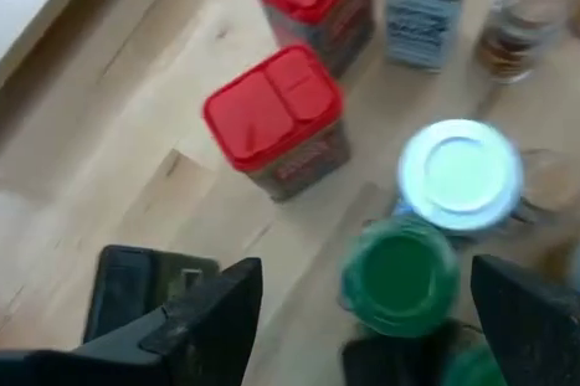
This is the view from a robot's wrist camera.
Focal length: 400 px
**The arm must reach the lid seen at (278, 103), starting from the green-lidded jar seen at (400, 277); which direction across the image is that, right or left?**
left

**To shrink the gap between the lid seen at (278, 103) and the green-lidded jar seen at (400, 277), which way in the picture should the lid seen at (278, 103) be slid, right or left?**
right

